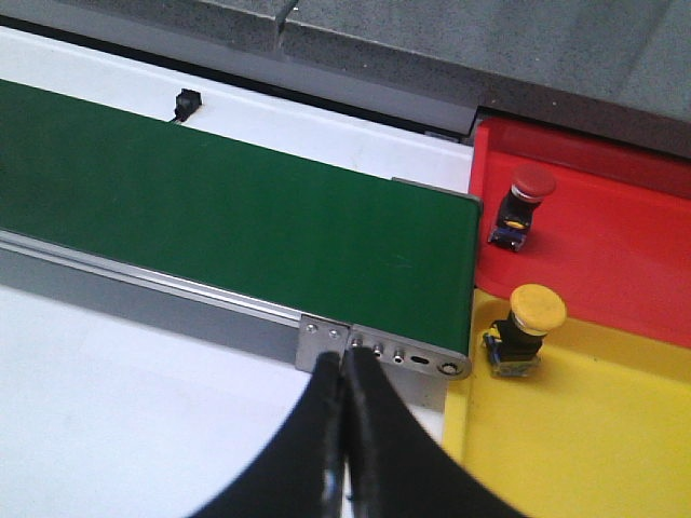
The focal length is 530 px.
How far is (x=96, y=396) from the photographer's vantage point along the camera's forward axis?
364mm

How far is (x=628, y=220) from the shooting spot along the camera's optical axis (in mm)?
544

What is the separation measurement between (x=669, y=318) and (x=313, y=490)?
49.5 centimetres

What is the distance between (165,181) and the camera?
0.411m

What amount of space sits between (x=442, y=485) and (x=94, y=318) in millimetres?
394

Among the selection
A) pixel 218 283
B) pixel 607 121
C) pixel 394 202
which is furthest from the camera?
pixel 607 121

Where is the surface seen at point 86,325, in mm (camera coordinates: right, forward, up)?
(-191, 401, -59)

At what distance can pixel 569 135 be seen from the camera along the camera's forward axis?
1.851 ft

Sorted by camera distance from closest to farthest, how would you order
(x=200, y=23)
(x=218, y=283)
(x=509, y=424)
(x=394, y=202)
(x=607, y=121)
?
(x=218, y=283)
(x=509, y=424)
(x=394, y=202)
(x=607, y=121)
(x=200, y=23)

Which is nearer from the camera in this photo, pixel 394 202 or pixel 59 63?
pixel 394 202

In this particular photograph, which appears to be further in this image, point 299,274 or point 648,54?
point 648,54

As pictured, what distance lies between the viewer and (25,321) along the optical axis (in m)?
0.397

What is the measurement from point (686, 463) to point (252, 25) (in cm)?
54.3

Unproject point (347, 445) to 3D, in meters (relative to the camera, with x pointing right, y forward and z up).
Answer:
(0.001, 0.092, -0.034)

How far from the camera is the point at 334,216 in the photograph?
16.13 inches

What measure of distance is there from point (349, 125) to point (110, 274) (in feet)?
1.082

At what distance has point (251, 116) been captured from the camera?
593 mm

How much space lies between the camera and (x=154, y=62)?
64.9cm

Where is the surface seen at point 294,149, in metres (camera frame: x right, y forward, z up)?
(-0.051, 0.563, 0.103)

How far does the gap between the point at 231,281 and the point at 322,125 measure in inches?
11.55

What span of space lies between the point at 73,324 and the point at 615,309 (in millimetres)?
443

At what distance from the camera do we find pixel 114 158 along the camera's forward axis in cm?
42.3

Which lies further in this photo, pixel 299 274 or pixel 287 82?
pixel 287 82
